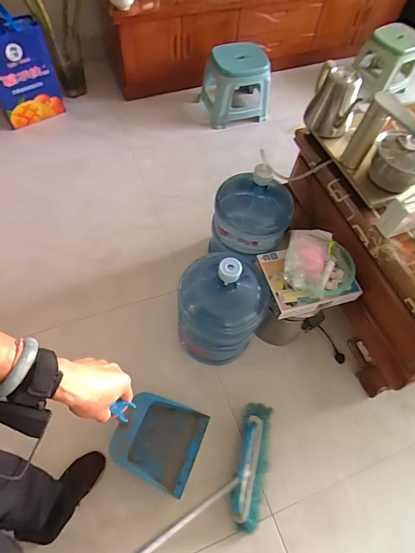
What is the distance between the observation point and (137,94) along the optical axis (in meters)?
1.925

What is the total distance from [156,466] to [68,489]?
0.255 meters

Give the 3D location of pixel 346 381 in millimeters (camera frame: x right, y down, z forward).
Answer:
(491, 370, 1235)

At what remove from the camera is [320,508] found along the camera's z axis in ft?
3.425

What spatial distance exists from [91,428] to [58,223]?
84.6cm

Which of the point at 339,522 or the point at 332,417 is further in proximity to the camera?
the point at 332,417

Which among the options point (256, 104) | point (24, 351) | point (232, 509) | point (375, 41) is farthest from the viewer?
point (375, 41)

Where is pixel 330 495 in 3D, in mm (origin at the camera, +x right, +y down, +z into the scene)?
(375, 669, 1063)

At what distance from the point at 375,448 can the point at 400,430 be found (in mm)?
108

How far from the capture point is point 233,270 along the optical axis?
85.4cm

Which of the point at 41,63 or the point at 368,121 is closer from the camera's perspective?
the point at 368,121

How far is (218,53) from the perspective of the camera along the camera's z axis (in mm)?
1479

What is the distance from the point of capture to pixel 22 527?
787mm

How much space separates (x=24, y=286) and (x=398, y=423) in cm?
147.4

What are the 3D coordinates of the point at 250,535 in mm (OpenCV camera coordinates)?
(127, 762, 1026)

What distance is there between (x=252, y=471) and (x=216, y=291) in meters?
0.521

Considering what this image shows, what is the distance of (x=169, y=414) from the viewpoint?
3.660 ft

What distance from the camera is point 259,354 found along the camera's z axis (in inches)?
49.26

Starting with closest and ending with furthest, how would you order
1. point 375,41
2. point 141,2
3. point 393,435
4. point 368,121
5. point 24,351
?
1. point 24,351
2. point 368,121
3. point 393,435
4. point 141,2
5. point 375,41

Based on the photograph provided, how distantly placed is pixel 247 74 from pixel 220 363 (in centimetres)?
122.7

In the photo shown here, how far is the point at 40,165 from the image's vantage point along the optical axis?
1566 mm

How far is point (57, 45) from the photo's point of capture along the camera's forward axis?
1487mm

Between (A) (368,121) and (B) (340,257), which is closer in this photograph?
(A) (368,121)
